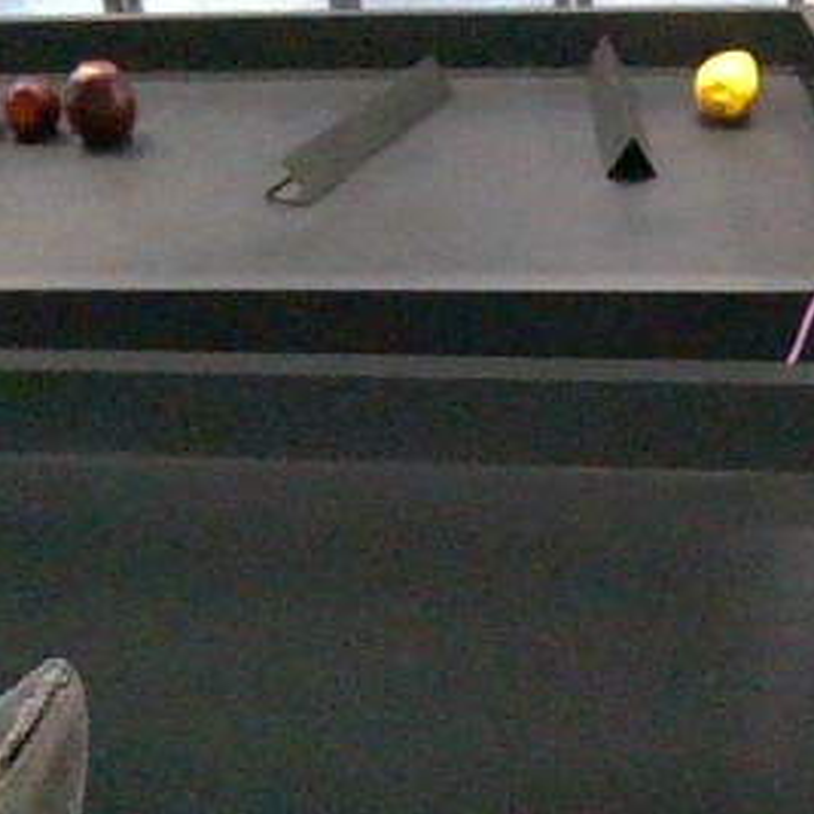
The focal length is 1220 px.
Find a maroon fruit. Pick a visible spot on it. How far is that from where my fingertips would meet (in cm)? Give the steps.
Where the fingertips would meet: at (577, 714), depth ~ 10.0 cm
Maroon fruit: at (99, 89), depth ~ 133.8 cm
Forward = object depth - fingertip depth = 133.8 - 10.0 = 123.8 cm
Right of the fingertips ~ -43.2 cm
Down from the fingertips ~ -41.2 cm
Distance = sqrt(forward**2 + right**2 + down**2) = sqrt(123.8**2 + (-43.2)**2 + (-41.2)**2) = 137.4 cm
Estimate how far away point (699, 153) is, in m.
1.288
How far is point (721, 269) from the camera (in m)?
1.046
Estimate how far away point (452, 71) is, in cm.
156.5
